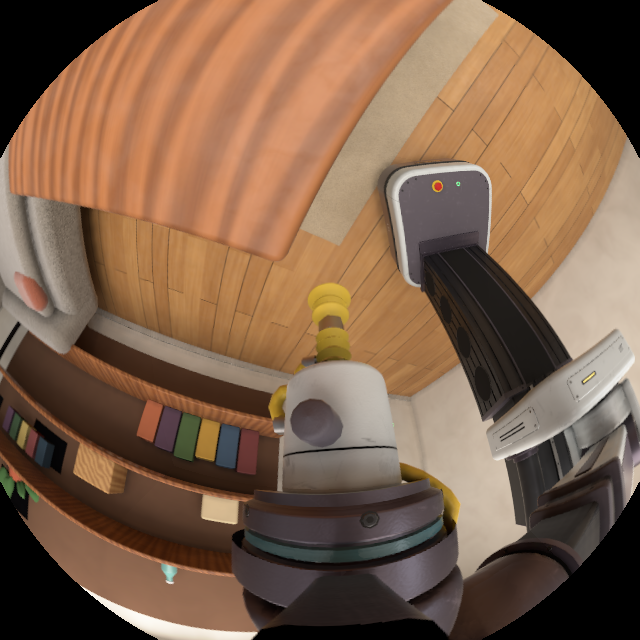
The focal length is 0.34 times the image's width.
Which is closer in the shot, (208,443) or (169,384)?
(208,443)

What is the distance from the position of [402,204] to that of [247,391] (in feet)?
5.37

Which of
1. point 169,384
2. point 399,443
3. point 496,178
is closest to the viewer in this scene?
point 496,178

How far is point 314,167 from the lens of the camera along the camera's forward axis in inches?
6.34

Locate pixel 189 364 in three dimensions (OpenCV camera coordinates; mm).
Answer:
(-1084, 370, 1542)

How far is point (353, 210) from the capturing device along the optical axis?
3.056ft

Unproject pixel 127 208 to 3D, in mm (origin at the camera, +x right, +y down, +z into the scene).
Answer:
(-230, -133, 160)

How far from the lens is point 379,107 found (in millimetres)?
566

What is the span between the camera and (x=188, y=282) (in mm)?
1196

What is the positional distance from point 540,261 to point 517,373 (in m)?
1.54

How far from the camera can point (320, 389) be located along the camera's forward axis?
65 mm

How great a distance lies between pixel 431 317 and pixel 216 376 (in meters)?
1.76

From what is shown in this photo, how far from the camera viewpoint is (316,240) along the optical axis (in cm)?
105.2

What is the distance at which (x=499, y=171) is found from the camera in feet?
2.22

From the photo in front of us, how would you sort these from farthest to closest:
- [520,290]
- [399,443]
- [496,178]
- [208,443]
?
1. [399,443]
2. [208,443]
3. [496,178]
4. [520,290]

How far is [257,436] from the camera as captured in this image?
1296 millimetres

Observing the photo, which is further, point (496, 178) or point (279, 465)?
point (279, 465)

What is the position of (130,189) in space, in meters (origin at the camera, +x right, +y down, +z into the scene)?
(-0.216, -0.148, 0.145)

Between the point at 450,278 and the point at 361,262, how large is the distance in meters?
0.55

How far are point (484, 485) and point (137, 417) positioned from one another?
2.86 m

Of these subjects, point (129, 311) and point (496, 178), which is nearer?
point (496, 178)

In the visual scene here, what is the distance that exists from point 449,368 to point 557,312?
1307 millimetres

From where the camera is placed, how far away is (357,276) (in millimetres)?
1213
